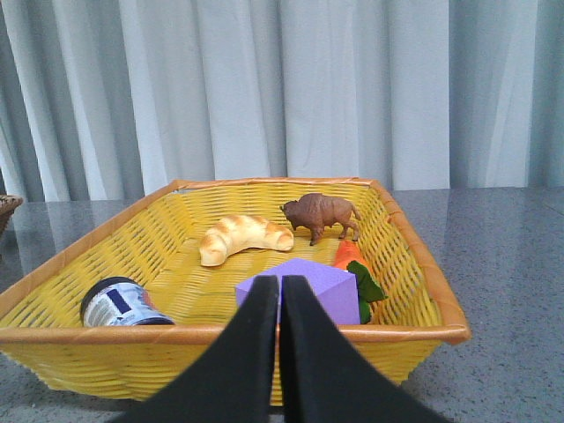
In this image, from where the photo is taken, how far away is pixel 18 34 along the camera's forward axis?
2.078ft

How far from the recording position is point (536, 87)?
633 mm

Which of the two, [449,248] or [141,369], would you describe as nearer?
[141,369]

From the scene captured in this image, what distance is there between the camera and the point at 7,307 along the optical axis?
253 mm

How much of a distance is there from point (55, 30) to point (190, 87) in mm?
212

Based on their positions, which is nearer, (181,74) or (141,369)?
(141,369)

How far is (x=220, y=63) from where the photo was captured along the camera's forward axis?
61.7 centimetres

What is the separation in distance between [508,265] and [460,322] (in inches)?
8.97

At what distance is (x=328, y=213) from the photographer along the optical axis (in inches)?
17.06

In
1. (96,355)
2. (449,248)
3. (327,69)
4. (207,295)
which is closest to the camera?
(96,355)

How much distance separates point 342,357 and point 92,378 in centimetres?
21.1

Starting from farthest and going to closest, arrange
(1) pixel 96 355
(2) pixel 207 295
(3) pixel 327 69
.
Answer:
(3) pixel 327 69
(2) pixel 207 295
(1) pixel 96 355

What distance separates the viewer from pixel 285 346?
0.305 feet

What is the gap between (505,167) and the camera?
652 mm

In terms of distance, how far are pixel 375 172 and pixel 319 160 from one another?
3.68 inches

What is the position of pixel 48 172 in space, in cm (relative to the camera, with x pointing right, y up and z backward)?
(-37.6, 4.8, -69.0)

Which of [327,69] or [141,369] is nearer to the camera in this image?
[141,369]

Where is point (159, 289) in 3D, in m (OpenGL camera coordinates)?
(-0.111, -0.077, -0.381)

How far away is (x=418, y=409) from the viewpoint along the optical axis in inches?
2.37

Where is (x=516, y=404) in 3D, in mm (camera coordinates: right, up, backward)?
(131, -115, -246)

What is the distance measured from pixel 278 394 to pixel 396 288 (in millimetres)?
113

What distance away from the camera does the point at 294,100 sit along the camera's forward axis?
618 millimetres

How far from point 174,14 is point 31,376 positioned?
508 mm
